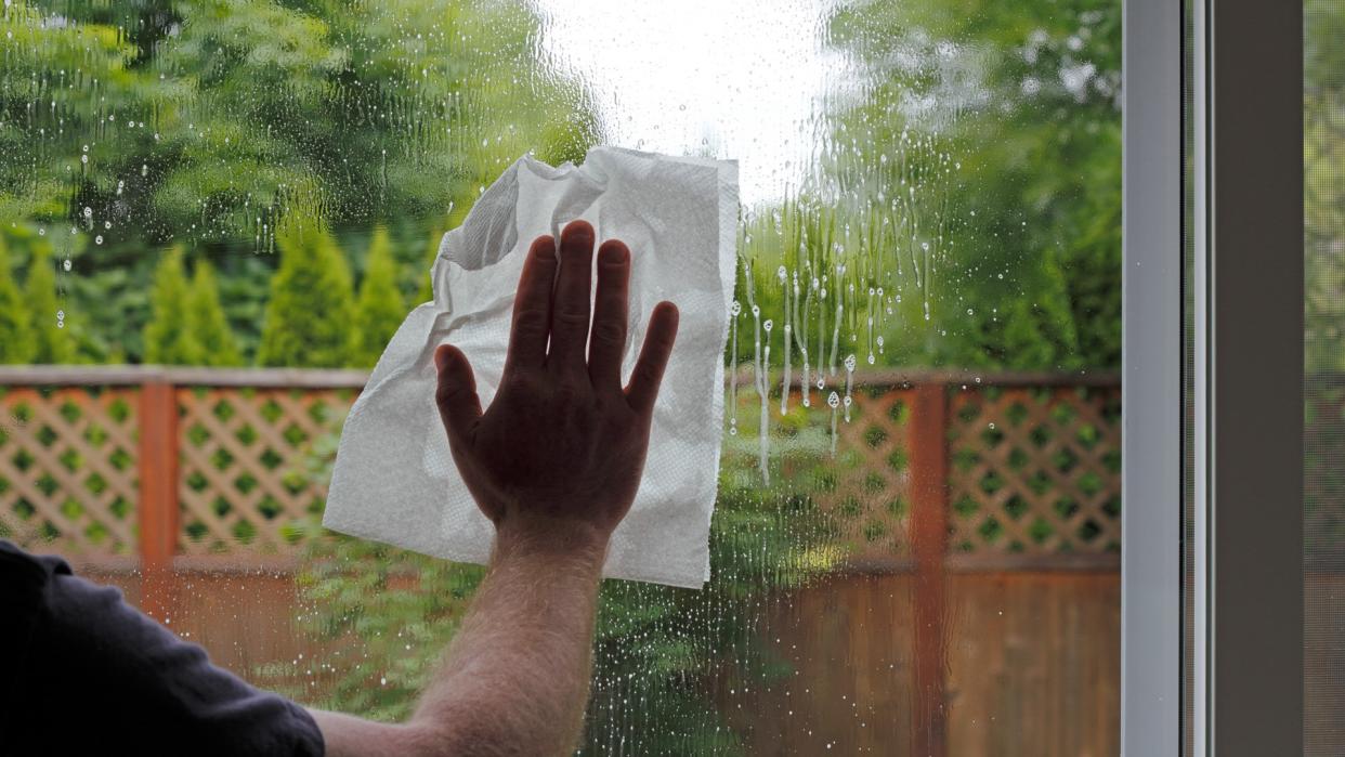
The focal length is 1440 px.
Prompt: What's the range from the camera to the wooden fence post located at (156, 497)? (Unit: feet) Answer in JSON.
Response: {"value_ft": 11.5}

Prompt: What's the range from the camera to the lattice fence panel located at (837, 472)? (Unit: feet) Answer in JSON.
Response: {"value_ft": 12.0}

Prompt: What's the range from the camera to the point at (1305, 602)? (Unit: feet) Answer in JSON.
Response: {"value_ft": 11.9}

